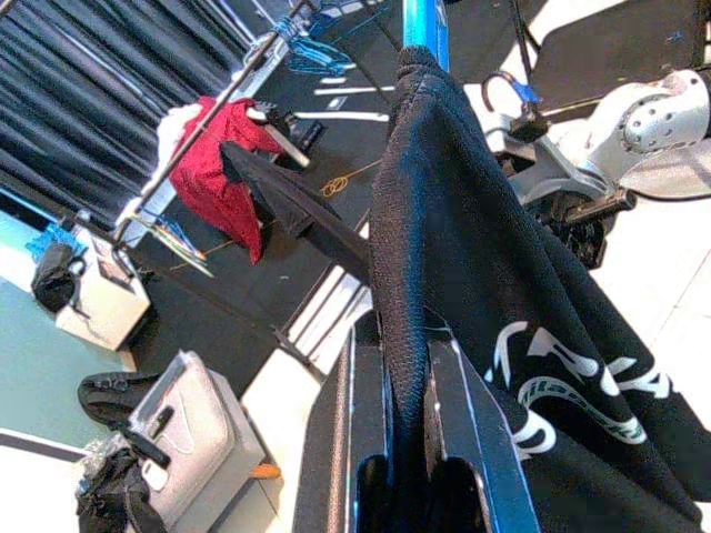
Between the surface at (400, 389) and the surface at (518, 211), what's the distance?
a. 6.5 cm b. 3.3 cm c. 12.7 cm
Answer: a
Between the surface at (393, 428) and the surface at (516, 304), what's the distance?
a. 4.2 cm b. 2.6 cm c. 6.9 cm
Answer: c
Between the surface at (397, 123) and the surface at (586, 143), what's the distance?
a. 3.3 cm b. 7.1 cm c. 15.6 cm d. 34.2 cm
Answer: d
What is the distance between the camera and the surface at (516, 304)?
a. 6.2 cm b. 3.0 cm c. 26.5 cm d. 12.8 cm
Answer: d
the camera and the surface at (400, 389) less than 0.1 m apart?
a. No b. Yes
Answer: b
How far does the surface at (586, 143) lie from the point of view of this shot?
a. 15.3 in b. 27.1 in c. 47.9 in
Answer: a
